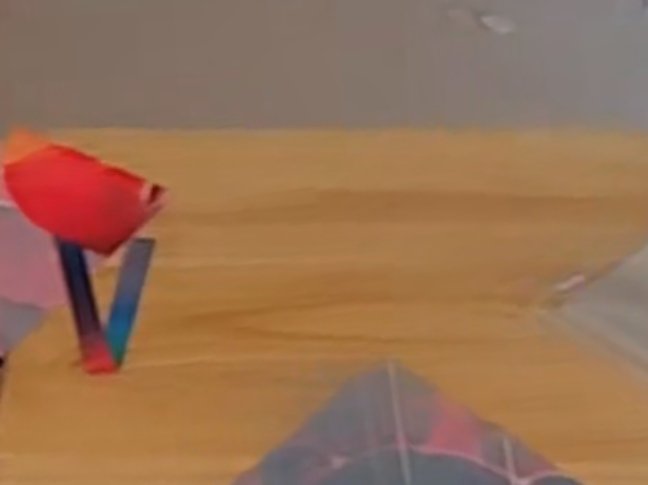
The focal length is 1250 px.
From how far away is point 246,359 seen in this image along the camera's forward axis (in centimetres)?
92.0

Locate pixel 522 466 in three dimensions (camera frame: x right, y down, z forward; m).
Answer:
(0.135, 0.153, 0.869)

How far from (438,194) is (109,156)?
28.6cm

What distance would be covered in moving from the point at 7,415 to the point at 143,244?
0.205m

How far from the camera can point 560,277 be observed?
1.001m

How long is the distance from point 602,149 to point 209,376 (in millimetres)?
400

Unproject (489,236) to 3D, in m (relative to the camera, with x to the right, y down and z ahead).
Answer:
(0.131, -0.005, 1.011)

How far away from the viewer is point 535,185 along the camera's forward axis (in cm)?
103.3

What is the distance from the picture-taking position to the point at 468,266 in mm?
1012

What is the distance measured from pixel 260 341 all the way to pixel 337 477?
15.6 centimetres

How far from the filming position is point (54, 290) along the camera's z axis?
947 mm

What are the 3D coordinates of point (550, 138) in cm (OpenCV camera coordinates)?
(18.8, -8.7, 106.1)

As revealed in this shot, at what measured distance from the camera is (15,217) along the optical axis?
1.012 m

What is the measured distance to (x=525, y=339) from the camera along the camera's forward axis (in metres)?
0.985

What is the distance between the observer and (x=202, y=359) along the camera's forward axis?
3.000 ft

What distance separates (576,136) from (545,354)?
20.3cm

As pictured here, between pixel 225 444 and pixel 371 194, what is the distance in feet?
0.934

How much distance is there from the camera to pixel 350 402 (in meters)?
0.890
